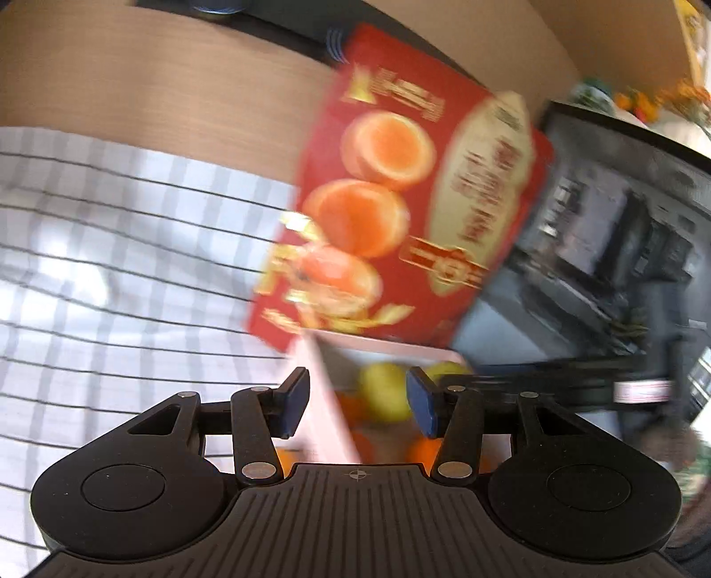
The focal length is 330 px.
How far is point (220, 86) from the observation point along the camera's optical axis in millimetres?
261

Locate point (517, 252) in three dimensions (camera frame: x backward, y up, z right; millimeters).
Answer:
(-443, 60, 236)

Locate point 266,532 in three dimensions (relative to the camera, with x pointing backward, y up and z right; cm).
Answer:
(-4.4, -4.0, -1.5)

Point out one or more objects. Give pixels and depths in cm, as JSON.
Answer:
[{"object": "yellow fruit", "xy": [385, 391], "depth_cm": 29.0}, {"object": "orange", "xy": [422, 449], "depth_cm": 24.0}]

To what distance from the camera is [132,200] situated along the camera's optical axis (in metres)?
0.274

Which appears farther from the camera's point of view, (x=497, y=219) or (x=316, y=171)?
(x=497, y=219)

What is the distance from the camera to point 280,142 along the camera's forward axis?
32.2cm

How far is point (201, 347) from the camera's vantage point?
300mm

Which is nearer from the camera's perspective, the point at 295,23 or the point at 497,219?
the point at 295,23

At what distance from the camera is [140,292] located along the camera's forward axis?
0.261m

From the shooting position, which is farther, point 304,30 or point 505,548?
point 304,30

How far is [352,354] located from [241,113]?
26.7cm

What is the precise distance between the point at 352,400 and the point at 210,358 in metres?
0.141

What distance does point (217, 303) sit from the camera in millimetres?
328

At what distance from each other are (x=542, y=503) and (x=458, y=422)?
35 millimetres

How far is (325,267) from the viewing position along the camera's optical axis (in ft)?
1.046

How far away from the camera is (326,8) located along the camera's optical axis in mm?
241

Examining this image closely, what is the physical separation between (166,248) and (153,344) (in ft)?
0.317
